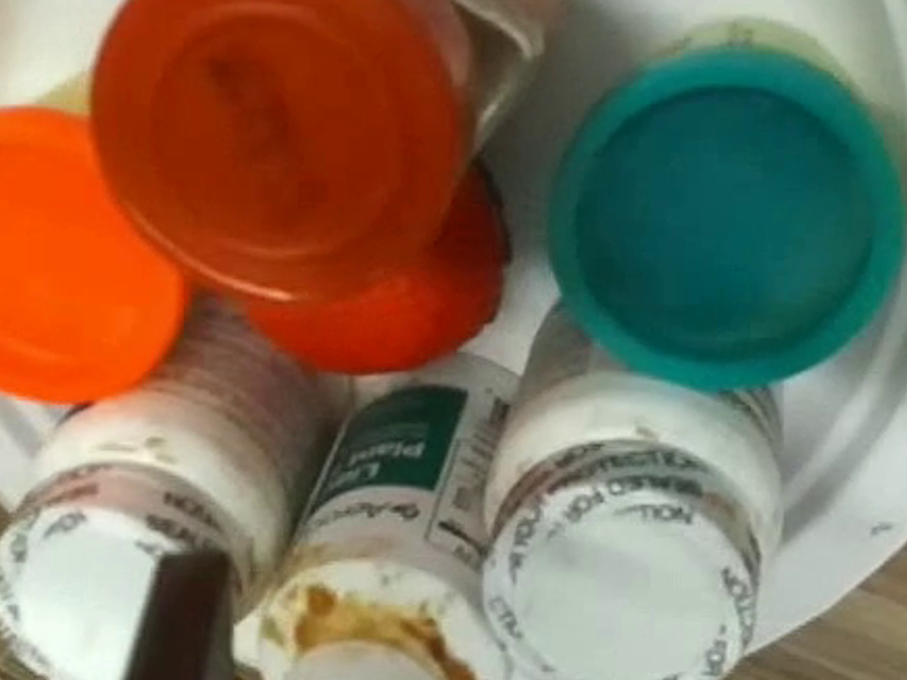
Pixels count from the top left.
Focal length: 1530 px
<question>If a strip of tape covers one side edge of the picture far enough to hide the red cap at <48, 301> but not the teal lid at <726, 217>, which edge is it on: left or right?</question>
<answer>left</answer>
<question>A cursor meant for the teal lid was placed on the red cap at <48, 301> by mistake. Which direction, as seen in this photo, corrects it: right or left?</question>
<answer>right</answer>
